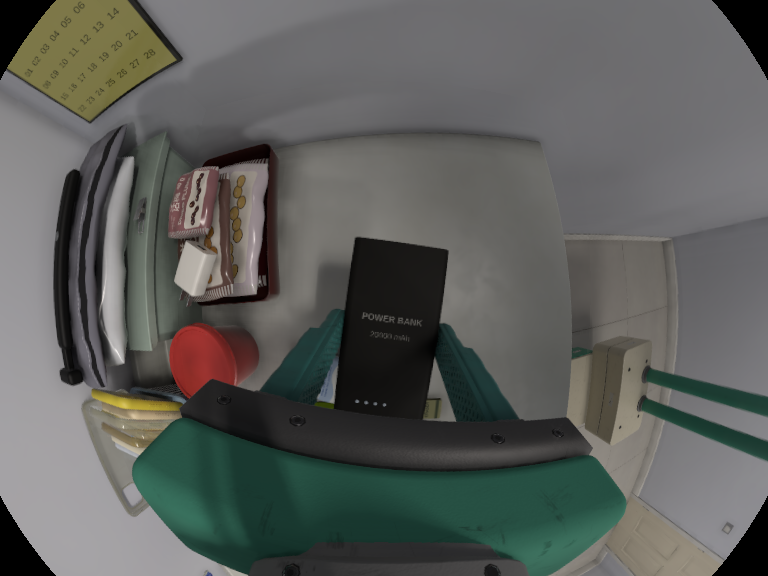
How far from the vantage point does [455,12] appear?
0.118 metres

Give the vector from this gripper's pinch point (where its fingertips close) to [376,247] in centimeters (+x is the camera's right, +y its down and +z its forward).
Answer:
(-1.0, -6.3, -1.6)

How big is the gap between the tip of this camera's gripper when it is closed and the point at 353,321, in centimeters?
3.3

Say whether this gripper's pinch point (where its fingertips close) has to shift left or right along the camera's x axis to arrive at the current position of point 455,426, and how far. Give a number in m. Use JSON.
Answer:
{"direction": "right", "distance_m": 0.017}

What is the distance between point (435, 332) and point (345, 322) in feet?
0.217

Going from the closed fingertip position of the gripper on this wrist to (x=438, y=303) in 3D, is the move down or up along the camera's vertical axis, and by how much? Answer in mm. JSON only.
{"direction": "up", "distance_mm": 22}

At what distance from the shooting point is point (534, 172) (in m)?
0.304

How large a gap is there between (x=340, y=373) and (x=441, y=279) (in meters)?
0.102

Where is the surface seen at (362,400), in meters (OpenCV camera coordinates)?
(-0.016, 0.085, 0.186)

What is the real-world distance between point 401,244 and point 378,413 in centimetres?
12.9

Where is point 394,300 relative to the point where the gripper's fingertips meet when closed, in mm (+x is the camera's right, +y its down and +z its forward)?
(3, -25, -17)

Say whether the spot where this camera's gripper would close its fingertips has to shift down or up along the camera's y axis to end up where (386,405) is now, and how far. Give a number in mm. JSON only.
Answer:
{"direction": "down", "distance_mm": 56}

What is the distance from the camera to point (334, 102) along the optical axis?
23.3 cm

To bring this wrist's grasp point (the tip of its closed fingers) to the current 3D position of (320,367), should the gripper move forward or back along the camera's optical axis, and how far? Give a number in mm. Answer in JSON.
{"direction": "back", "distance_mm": 78}

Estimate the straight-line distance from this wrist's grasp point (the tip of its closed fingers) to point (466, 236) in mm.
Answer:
163

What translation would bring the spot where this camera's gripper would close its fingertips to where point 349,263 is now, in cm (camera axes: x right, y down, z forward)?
(-4.4, -6.1, 9.1)

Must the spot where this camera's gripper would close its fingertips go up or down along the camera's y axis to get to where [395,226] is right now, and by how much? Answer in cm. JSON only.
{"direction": "up", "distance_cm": 10.5}

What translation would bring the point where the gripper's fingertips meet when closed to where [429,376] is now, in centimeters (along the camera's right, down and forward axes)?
(3.0, 3.3, -1.7)

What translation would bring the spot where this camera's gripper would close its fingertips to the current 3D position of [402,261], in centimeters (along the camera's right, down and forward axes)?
(0.9, -5.3, -1.6)

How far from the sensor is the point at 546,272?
0.300 metres
